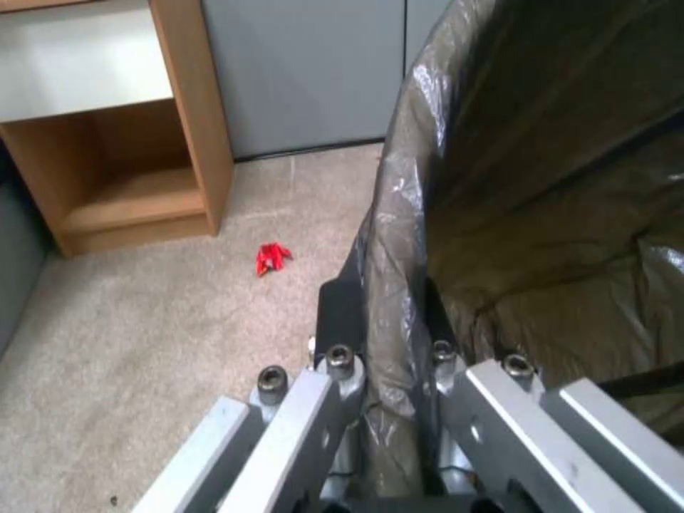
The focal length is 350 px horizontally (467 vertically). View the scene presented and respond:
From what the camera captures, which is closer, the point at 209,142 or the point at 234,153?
the point at 209,142

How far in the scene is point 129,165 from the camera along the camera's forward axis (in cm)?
108.9

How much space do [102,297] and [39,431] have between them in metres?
0.27

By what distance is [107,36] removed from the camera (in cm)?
69.7

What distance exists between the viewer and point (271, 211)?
99.9cm

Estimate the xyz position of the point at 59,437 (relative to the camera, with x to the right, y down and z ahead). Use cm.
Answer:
(-48.0, 23.6, 59.7)

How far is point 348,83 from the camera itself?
112.4 cm

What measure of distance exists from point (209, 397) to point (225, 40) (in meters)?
0.78

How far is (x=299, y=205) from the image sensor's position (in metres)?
1.01

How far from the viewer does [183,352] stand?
699 mm

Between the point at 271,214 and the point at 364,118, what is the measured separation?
422mm

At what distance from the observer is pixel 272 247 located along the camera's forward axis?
0.85 metres

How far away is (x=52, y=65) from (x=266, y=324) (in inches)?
22.85

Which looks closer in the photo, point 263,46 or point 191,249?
point 191,249

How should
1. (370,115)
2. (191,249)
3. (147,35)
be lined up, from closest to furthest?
(147,35)
(191,249)
(370,115)

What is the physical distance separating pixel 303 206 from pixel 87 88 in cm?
52.6

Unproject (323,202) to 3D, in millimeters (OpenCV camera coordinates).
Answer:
(-48, -111, 1007)

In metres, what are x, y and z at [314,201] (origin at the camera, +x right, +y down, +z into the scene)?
(-0.075, -0.113, 1.016)

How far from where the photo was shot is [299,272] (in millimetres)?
824

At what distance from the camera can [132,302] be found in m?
0.80

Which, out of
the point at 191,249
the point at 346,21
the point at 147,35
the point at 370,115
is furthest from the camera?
the point at 370,115

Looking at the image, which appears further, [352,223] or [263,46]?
[263,46]

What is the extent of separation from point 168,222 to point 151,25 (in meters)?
0.37
